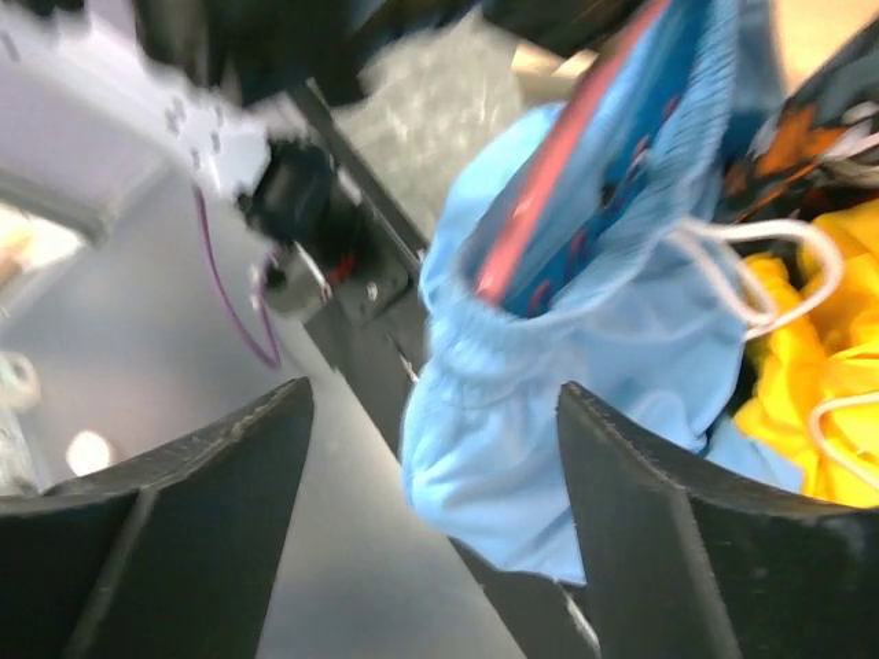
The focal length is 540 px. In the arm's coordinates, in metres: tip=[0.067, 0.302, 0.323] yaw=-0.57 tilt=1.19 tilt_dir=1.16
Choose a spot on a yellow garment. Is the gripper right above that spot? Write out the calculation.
Yellow garment: pixel (819, 357)
Going straight down, the gripper lands at: (509, 422)
Offset right in the picture ≈ 0.145 m
Offset up in the picture ≈ 0.049 m
Picture right, in the arm's axes = (cos(yaw), sin(yaw)) = (cos(-0.57), sin(-0.57)) = (0.842, -0.540)
Picture up, in the arm's axes = (-sin(yaw), cos(yaw)) = (0.540, 0.842)
Move = offset right × picture right + offset up × picture up = 0.145 × (0.842, -0.540) + 0.049 × (0.540, 0.842) = (0.149, -0.037) m
Target = tip + move = (0.067, 0.302) + (0.149, -0.037) = (0.216, 0.265) m
Length of the move = √(0.149² + (-0.037)²) = 0.154 m
Lined up (within 0.02 m)? 0.154 ≥ 0.02, so no
